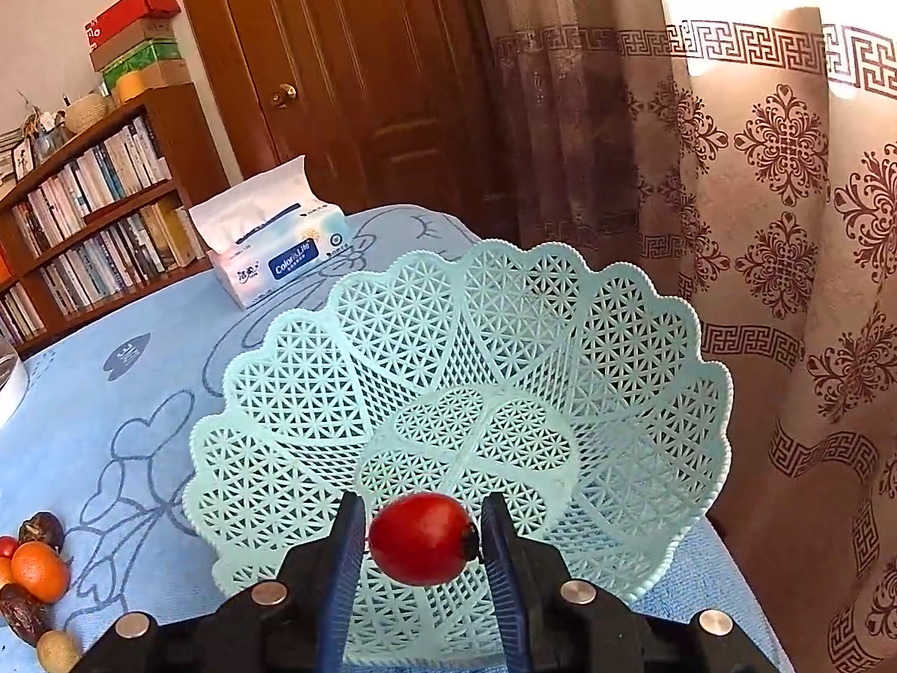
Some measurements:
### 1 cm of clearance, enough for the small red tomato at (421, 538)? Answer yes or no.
no

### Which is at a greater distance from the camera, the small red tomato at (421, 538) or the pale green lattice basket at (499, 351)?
pale green lattice basket

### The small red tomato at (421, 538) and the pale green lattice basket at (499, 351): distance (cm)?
15

